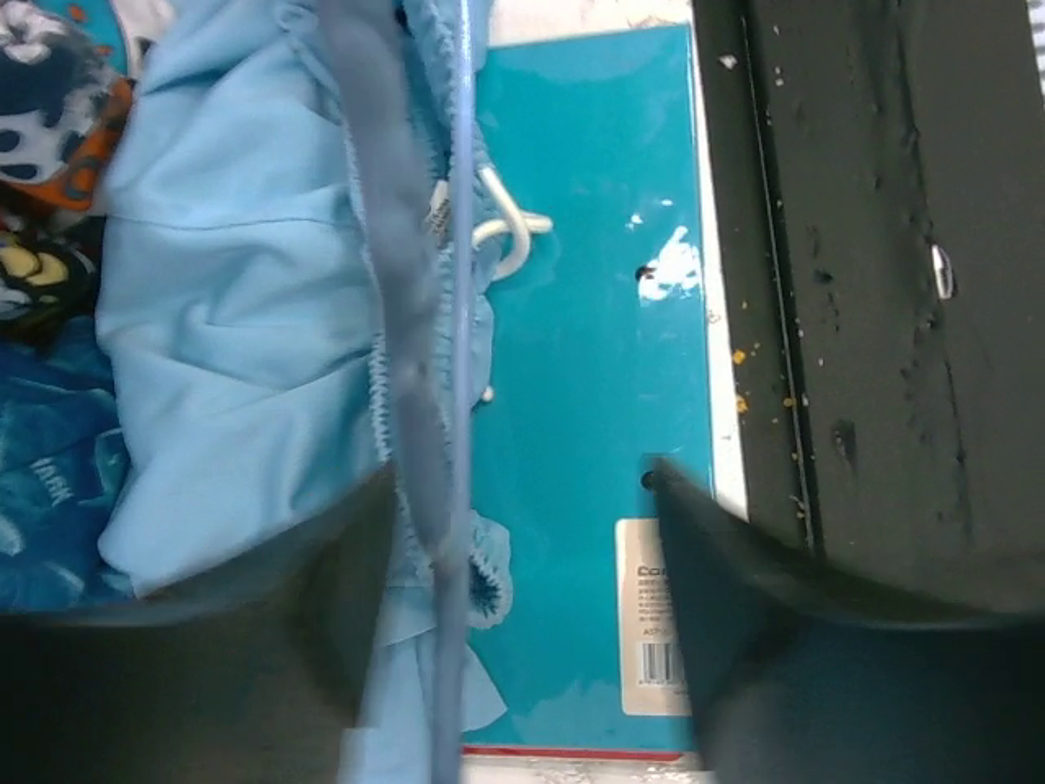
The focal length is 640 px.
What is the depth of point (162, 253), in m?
0.239
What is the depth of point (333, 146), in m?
0.247
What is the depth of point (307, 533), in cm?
10.0
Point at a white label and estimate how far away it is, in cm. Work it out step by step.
Pixel: (650, 657)
Edges: (645, 520), (655, 714)
Size in pixels = sqrt((655 - 645)**2 + (714 - 520)**2) = 194 px
Physical size ~ 7.9 cm
Depth = focal length * physical size / size in pixels = 640 * 7.9 / 194 = 26.1 cm
